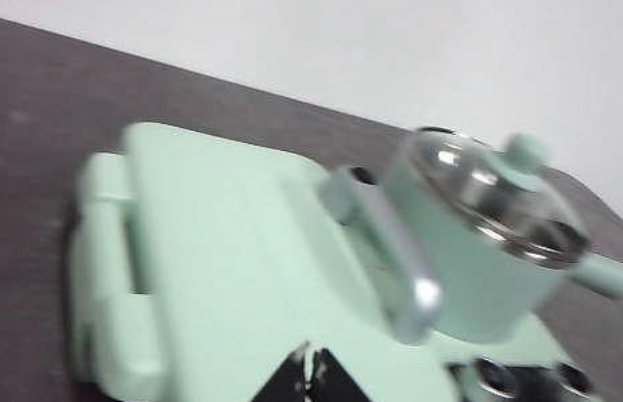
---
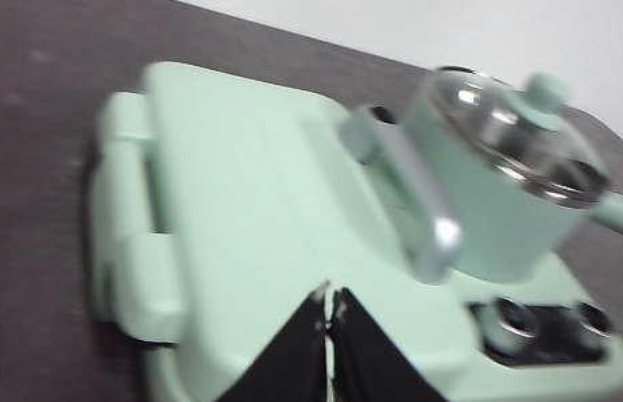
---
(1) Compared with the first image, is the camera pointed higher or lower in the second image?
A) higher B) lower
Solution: B
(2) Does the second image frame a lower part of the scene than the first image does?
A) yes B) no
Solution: A
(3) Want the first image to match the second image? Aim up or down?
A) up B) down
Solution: B
